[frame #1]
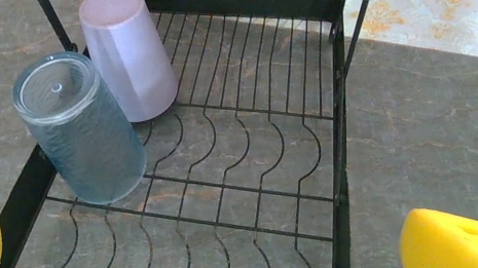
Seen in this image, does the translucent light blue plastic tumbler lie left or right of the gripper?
left
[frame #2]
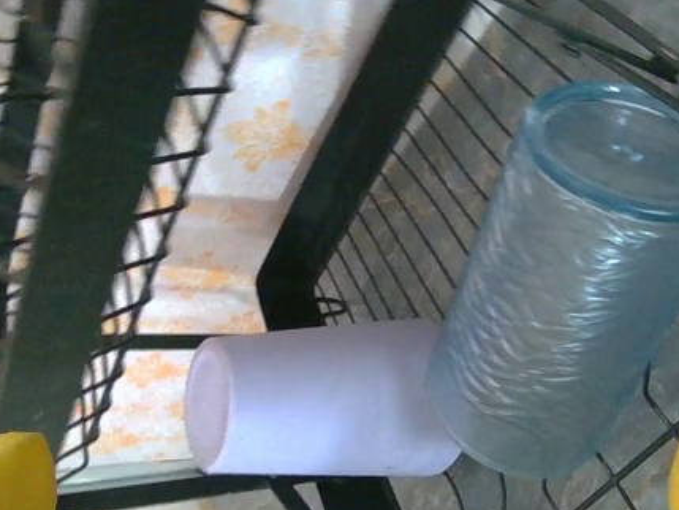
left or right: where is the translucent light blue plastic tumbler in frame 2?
right
